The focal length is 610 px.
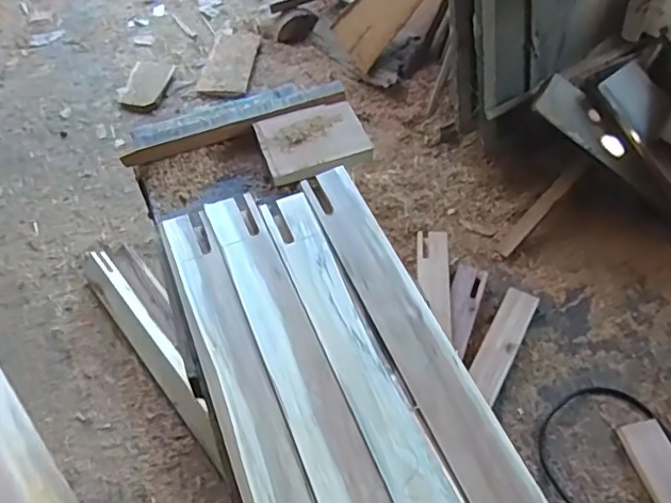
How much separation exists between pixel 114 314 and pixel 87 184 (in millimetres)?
432

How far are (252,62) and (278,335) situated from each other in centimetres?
130.8

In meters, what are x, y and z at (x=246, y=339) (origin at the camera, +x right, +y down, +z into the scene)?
(-0.094, 0.093, 0.644)

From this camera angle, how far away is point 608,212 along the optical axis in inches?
51.09

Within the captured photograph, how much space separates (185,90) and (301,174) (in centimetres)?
105.7

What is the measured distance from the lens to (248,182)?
0.832 m

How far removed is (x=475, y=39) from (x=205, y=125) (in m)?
0.644

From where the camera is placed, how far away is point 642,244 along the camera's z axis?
1.279 metres

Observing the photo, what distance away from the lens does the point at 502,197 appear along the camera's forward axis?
1404 millimetres

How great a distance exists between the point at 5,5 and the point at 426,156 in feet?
5.154

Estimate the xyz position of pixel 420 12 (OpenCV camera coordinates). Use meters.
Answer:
(0.214, -0.604, 1.537)

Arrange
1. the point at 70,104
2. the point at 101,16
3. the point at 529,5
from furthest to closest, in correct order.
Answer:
1. the point at 101,16
2. the point at 70,104
3. the point at 529,5

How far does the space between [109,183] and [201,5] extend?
2.611ft

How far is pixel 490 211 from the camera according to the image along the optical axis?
1384 mm

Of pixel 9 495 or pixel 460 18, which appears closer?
pixel 9 495

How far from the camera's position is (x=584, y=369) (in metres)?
1.140

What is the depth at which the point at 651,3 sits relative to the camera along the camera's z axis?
128.9 cm

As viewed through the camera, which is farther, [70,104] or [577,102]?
[70,104]

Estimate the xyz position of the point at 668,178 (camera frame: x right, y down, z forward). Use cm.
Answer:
(67.6, -14.8, 123.5)

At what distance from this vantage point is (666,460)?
1.021m

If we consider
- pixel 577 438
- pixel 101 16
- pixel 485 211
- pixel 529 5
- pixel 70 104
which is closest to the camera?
pixel 577 438

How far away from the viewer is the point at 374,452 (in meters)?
0.561

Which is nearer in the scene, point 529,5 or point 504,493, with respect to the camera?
point 504,493
